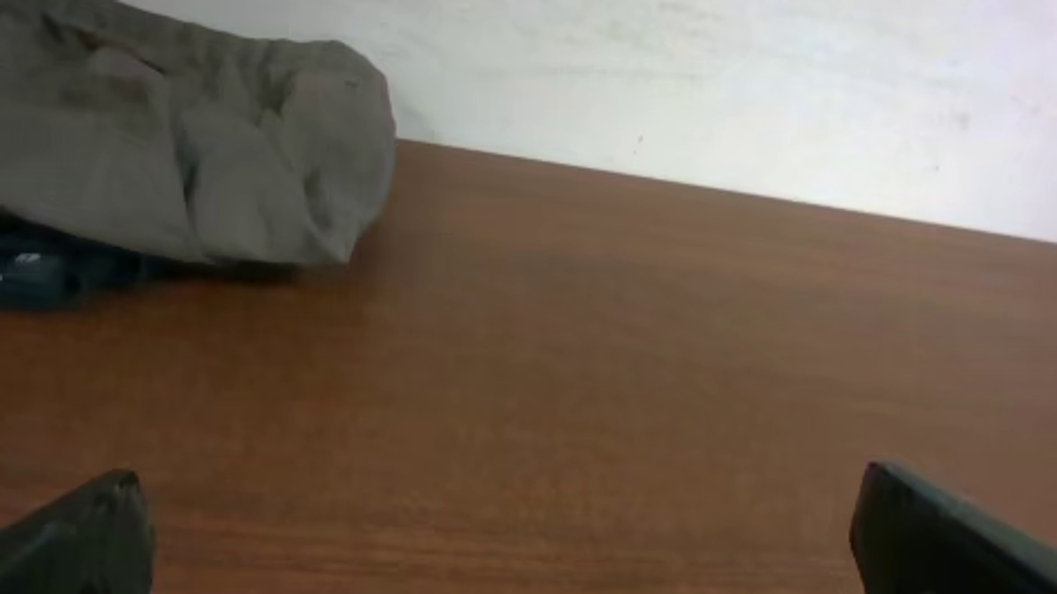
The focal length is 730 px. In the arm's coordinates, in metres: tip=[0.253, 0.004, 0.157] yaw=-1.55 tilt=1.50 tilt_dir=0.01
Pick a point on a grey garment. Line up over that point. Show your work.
Grey garment: at (83, 113)
Where the gripper would land: below the picture
Error right in the picture ≈ -0.204 m
Error up in the picture ≈ 0.285 m
Picture right, in the arm's axes = (cos(yaw), sin(yaw)) = (cos(-1.55), sin(-1.55)) = (0.021, -1.000)
Picture up, in the arm's axes = (-sin(yaw), cos(yaw)) = (1.000, 0.021)
Move = error right × picture right + error up × picture up = -0.204 × (0.021, -1.000) + 0.285 × (1.000, 0.021) = (0.281, 0.210) m
Goal = tip + move = (0.253, 0.004) + (0.281, 0.210) = (0.534, 0.214) m
Length of the move = √(0.281² + 0.210²) = 0.351 m
Already lined up (within 0.02 m)? 0.351 ≥ 0.02, so no
